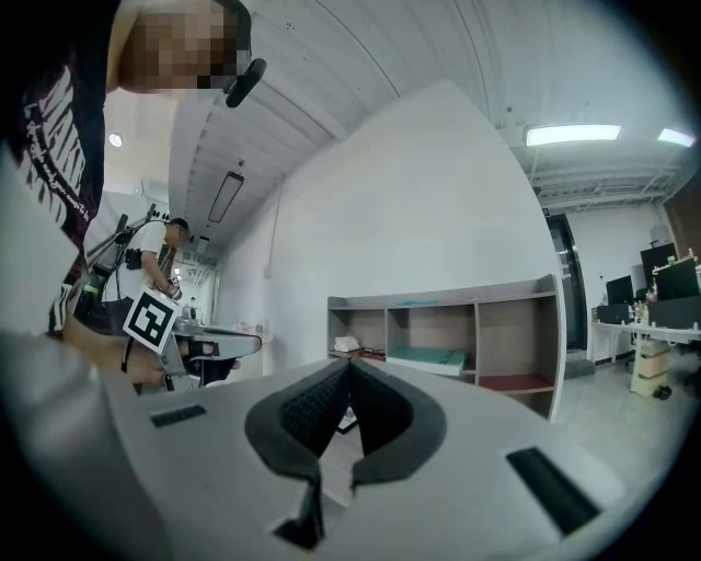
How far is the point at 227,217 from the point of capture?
2.461 metres

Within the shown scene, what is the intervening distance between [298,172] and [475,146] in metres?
1.645

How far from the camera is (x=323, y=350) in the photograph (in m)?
0.940

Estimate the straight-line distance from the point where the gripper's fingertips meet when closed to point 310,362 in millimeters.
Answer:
1049

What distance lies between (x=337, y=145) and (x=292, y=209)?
722mm

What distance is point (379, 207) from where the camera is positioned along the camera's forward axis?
84.6 centimetres

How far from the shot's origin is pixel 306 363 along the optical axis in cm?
101.7

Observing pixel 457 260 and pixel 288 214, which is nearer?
pixel 457 260

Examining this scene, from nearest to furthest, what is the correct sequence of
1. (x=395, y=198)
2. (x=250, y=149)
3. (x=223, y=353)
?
1. (x=223, y=353)
2. (x=395, y=198)
3. (x=250, y=149)

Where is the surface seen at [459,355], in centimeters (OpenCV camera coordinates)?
(36.0, 25.7, 46.0)

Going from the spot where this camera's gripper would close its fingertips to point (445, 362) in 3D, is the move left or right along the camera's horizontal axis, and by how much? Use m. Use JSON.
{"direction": "right", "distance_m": 0.288}

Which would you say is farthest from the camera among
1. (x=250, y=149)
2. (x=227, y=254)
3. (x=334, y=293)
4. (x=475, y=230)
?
(x=227, y=254)

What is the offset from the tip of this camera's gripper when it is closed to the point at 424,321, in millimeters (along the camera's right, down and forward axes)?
(306, 123, 519)

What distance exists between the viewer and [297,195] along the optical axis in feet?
4.803

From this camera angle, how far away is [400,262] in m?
0.733

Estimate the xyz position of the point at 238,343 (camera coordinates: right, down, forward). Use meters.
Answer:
(-0.167, 0.097, 0.207)

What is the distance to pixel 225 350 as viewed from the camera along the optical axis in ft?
0.626

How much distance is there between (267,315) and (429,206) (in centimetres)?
153.1

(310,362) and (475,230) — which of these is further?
(310,362)

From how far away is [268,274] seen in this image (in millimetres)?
1539

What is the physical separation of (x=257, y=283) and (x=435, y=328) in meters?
1.769

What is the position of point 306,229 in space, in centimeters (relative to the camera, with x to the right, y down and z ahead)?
(-35.4, -38.5, 125.0)

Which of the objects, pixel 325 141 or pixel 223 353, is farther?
pixel 325 141

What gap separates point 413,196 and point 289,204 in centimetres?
127.5

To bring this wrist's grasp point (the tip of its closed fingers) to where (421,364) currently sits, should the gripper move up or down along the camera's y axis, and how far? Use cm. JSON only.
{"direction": "down", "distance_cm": 20.9}

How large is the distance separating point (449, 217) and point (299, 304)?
1051mm

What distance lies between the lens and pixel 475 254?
1.764ft
